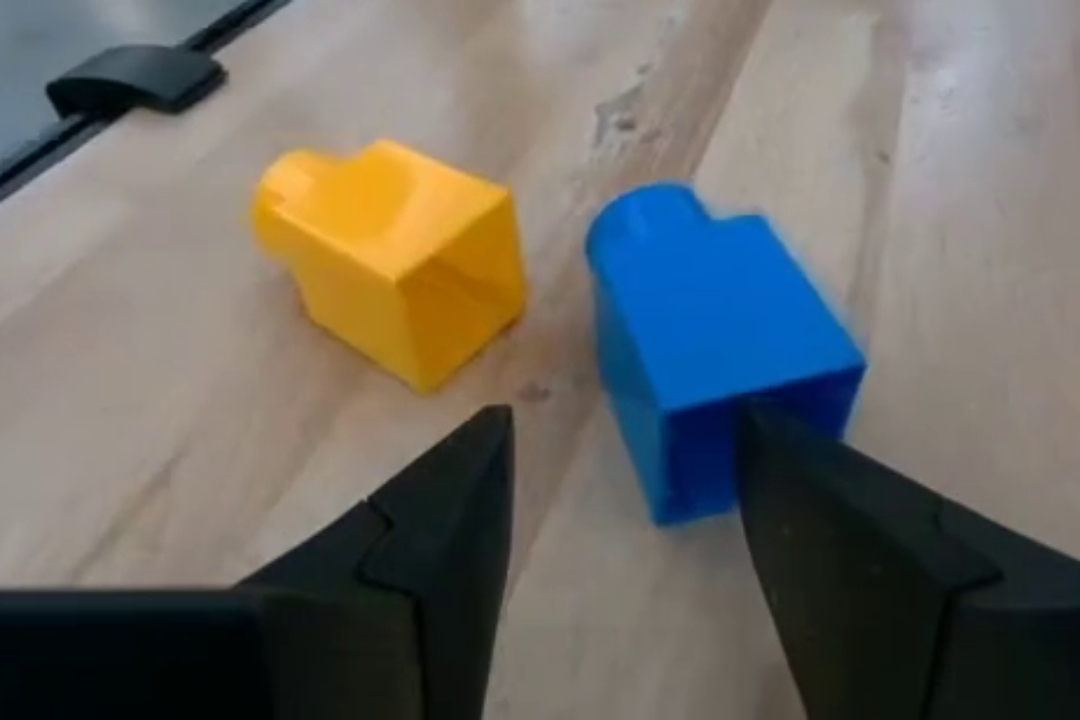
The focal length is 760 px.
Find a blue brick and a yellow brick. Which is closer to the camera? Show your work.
Blue brick: pixel (716, 358), depth ~ 11.0 cm
Yellow brick: pixel (393, 258), depth ~ 13.4 cm
Depths: 11.0 < 13.4
Closer to the camera: blue brick
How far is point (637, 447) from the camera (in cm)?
12.9
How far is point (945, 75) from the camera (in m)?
0.222
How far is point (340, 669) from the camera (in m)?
0.043
